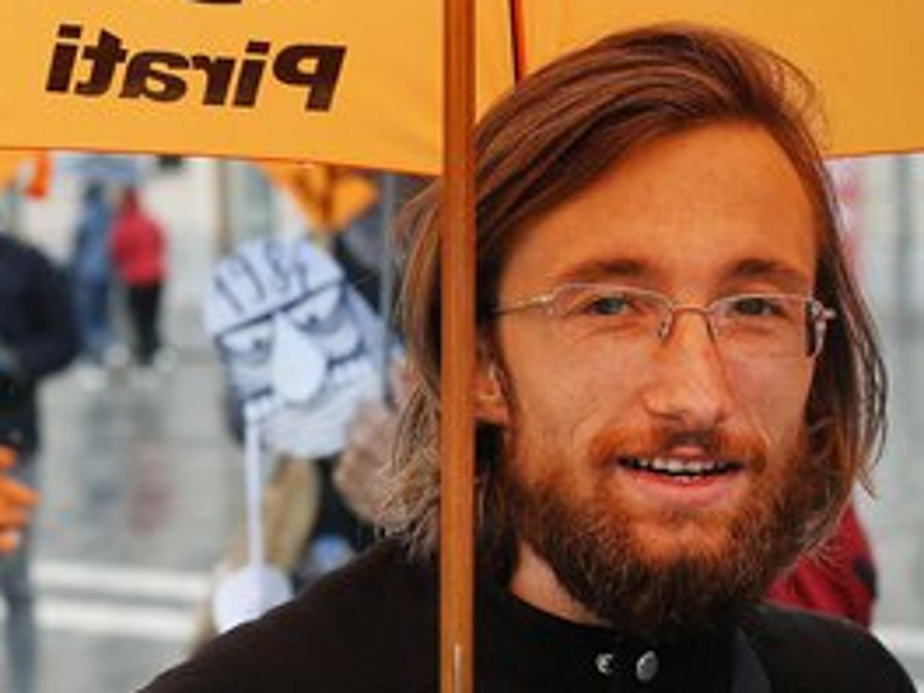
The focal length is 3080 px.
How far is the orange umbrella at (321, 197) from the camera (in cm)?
545.3
